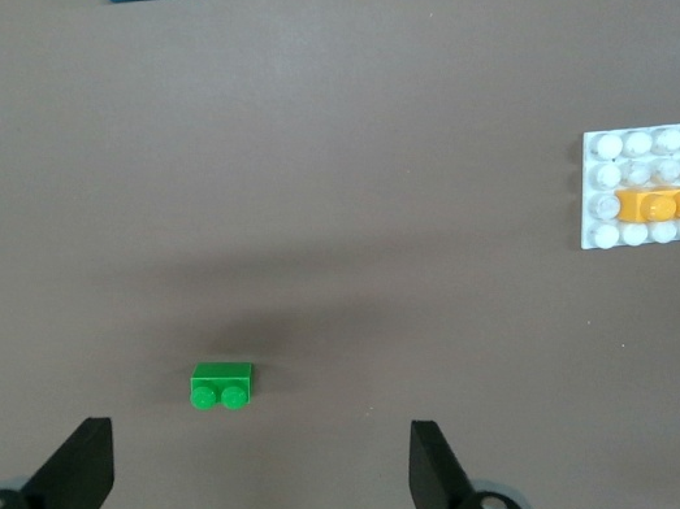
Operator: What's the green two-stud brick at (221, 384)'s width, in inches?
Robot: Approx. 2.5 inches
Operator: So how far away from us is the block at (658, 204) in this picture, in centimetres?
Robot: Approx. 51.4 centimetres
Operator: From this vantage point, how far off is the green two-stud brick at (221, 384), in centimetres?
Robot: Approx. 53.7 centimetres
